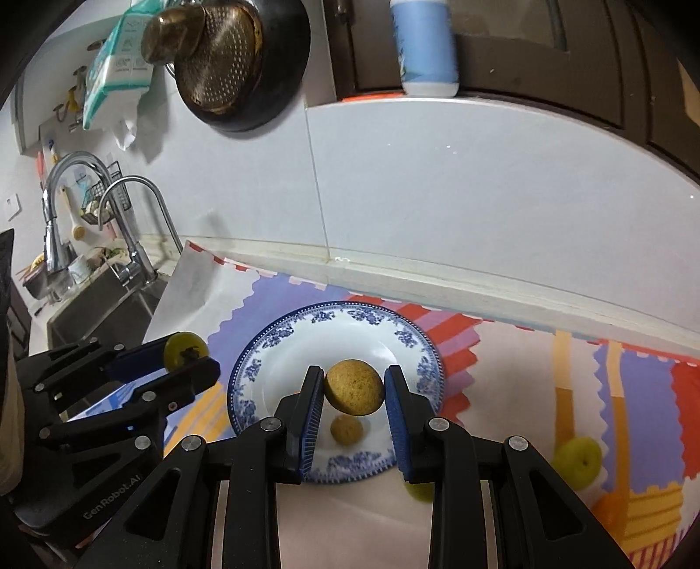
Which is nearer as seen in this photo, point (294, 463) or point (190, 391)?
point (294, 463)

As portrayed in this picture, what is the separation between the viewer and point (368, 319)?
319mm

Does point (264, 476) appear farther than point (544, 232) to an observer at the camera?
No

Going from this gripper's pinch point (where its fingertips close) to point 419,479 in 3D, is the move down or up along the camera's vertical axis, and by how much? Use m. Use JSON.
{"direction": "down", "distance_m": 0.017}

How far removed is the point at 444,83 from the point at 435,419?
0.273 metres

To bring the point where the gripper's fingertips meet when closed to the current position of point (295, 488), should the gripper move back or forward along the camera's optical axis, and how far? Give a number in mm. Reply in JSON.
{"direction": "forward", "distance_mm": 52}

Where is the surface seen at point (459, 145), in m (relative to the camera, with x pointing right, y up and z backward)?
(0.099, 0.146, -0.208)

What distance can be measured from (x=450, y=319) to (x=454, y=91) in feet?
0.833

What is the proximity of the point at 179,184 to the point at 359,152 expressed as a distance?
1.241 ft

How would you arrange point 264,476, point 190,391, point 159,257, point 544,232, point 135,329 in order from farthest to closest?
point 159,257 > point 135,329 > point 544,232 > point 190,391 > point 264,476

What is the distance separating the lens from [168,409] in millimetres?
92

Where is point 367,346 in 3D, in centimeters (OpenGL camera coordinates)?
(1.5, -5.0, -29.4)

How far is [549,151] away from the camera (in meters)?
0.168

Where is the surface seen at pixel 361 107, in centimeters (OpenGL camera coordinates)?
(0.7, 19.4, -21.9)

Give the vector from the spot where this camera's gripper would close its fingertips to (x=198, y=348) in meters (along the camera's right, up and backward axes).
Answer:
(-0.090, 0.010, -0.005)

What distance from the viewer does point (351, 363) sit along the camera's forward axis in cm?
11.9

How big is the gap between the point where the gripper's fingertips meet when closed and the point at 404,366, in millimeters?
148

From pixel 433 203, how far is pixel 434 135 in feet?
0.239

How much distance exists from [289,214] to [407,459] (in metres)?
0.341

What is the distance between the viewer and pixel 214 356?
307 mm

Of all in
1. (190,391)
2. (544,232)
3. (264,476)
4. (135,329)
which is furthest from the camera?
(135,329)

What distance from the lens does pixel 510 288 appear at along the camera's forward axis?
274 mm

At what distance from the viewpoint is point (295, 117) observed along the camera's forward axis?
0.823 feet

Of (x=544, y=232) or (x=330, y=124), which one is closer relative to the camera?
(x=544, y=232)

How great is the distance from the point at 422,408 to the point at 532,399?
20.8 centimetres

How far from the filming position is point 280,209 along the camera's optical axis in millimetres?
351

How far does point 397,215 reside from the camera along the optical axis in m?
0.287
